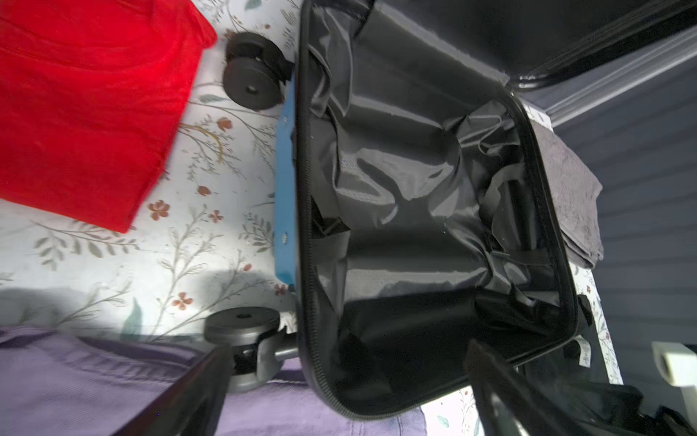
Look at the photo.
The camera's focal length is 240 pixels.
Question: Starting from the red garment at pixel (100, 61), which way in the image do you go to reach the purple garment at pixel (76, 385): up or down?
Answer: Down

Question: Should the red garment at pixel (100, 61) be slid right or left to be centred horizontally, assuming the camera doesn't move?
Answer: Right

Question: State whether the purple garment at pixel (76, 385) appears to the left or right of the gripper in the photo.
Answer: Left

